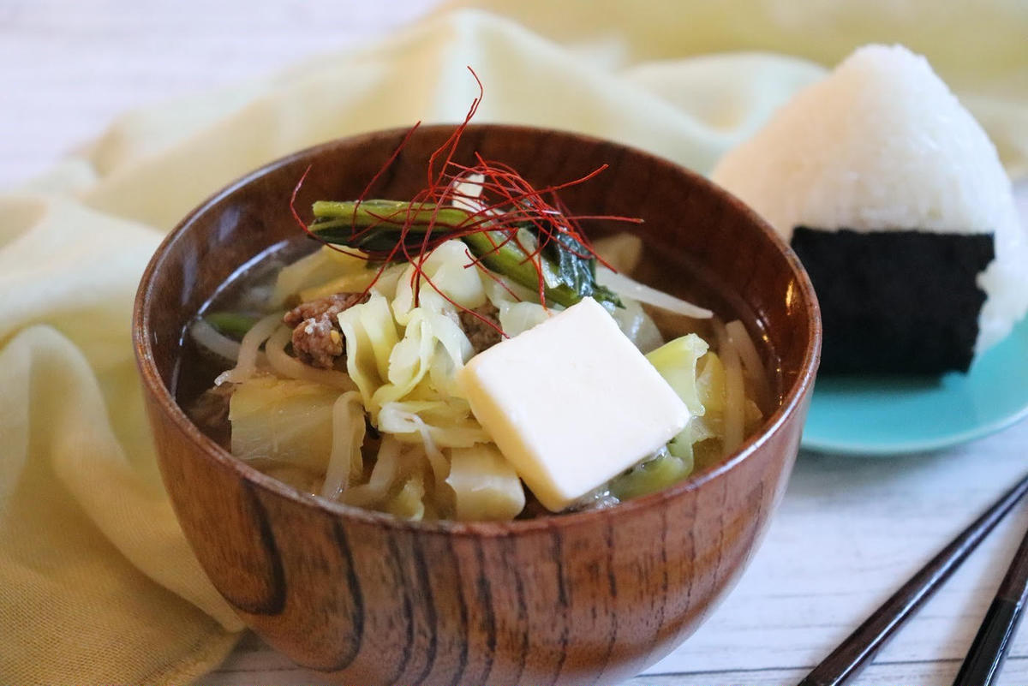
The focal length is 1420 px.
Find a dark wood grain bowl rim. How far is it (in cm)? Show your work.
Location: (446, 525)
Opposite edges: (138, 360), (816, 360)
Size in pixels = 816 − 138 = 678 px
Real size ≈ 11.5 cm
Depth = focal length × real size ÷ size in pixels = 1420 × 11.5 ÷ 678 = 24.1 cm
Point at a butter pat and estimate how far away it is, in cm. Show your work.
Location: (570, 402)
Opposite edges: (457, 380), (684, 427)
Size in pixels = √((684 − 457)² + (427 − 380)²) = 232 px
Real size ≈ 4.1 cm
Depth = focal length × real size ÷ size in pixels = 1420 × 4.1 ÷ 232 = 25.1 cm
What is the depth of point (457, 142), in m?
0.324
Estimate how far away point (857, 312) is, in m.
0.361
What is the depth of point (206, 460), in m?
0.236
